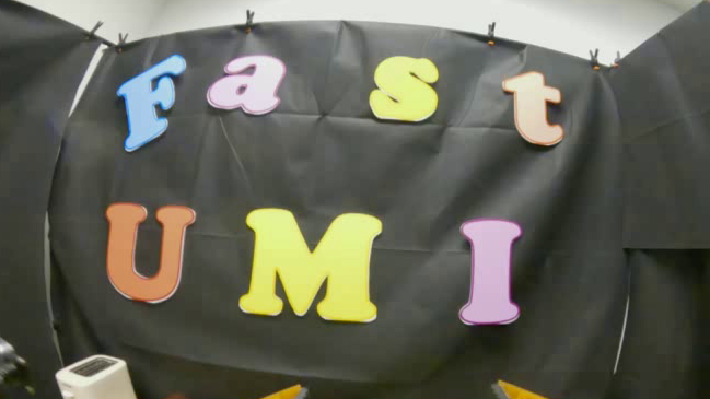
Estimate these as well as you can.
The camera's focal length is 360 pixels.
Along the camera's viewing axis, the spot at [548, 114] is 37 in out.
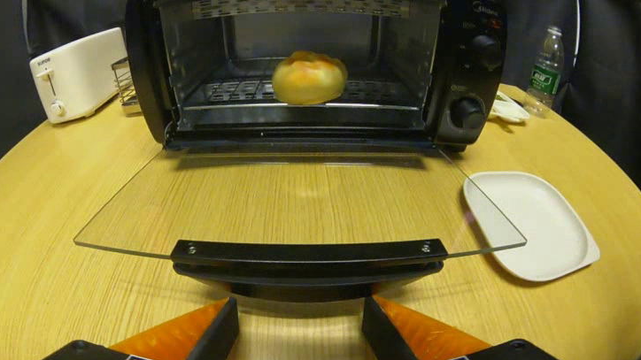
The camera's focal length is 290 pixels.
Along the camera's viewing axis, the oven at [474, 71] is 8 in out.
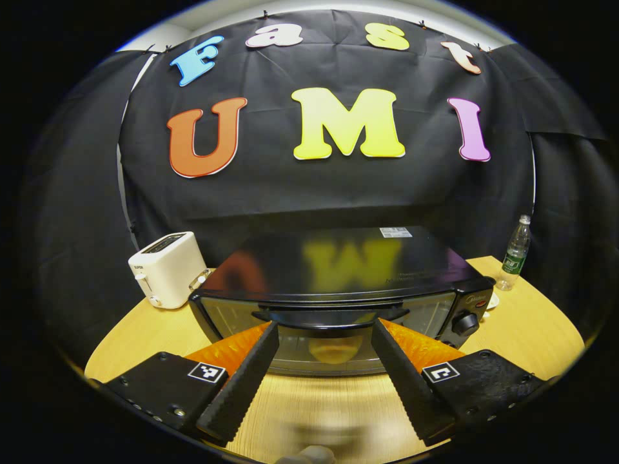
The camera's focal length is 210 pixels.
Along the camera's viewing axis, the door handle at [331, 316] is 6 in out.
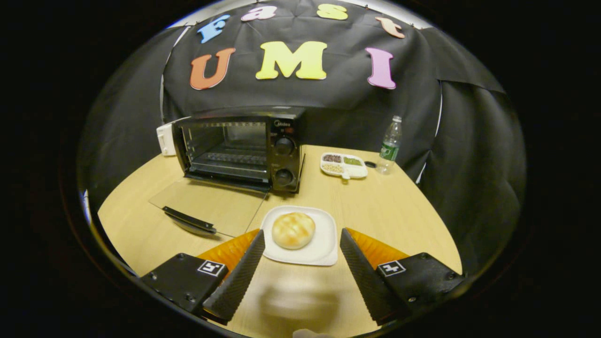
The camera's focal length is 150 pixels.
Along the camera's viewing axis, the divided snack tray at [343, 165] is 20 in out.
